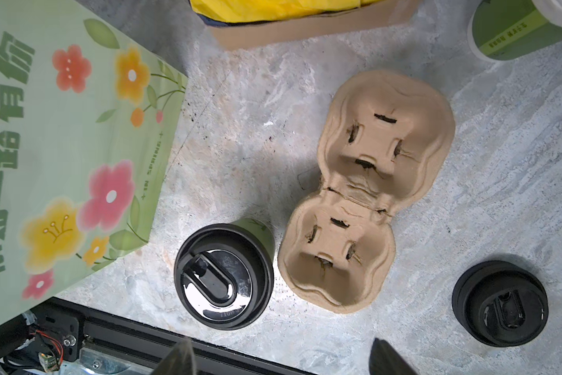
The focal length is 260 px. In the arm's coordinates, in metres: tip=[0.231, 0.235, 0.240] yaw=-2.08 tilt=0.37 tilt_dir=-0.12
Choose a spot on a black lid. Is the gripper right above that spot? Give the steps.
Black lid: at (500, 300)
Spot straight below the gripper: (302, 235)
Error right in the picture ≈ 0.209 m
Error up in the picture ≈ -0.068 m
Picture right, in the arm's axes = (cos(yaw), sin(yaw)) = (cos(-2.08), sin(-2.08)) = (-0.487, -0.873)
Picture up, in the arm's axes = (-sin(yaw), cos(yaw)) = (0.873, -0.487)
Move = error right · picture right + error up · picture up = 0.209 · (-0.487, -0.873) + (-0.068) · (0.873, -0.487) = (-0.161, -0.149) m
Target = tip + move = (0.231, 0.235) + (-0.161, -0.149) = (0.070, 0.086) m
Length of the move = √((-0.161)² + (-0.149)²) = 0.219 m
Lined up (within 0.02 m)? 0.219 ≥ 0.02, so no
